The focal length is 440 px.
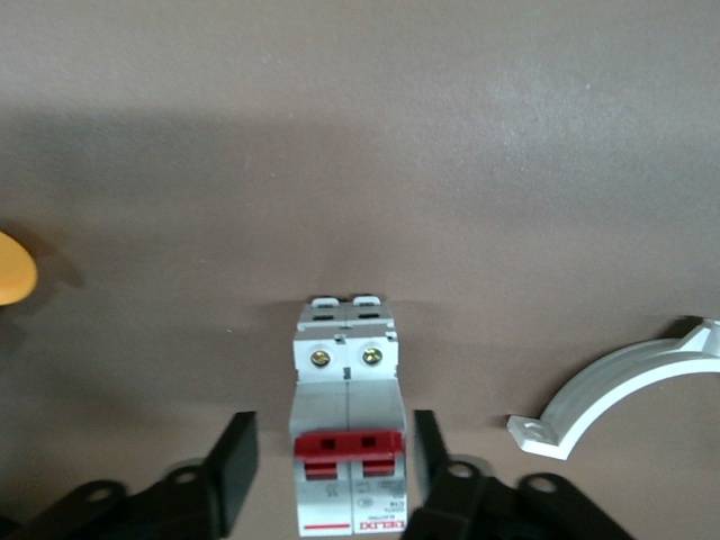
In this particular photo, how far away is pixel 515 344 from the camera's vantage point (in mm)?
198

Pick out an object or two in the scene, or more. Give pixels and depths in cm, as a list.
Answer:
- breaker [347, 450]: 12.8 cm

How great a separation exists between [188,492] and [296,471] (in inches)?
1.34

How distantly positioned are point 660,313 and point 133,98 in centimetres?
24.0

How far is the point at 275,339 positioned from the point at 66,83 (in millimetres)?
127

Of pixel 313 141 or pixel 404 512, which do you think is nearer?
pixel 404 512

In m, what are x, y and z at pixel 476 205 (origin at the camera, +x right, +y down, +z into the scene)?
(0.047, -0.027, 0.179)

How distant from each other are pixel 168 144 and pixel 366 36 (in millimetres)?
86

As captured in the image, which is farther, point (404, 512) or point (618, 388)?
point (618, 388)

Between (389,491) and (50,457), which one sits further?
(50,457)

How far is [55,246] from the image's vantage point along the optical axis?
0.18 metres

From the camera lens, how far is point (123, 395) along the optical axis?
0.656 feet

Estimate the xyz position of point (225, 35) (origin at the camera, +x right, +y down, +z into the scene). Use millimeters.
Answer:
(-50, -87, 158)

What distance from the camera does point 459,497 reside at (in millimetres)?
101

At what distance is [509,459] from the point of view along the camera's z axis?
216 mm

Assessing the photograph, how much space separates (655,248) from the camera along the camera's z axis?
18.7cm

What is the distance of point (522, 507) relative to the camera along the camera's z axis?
0.337ft

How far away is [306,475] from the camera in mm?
131
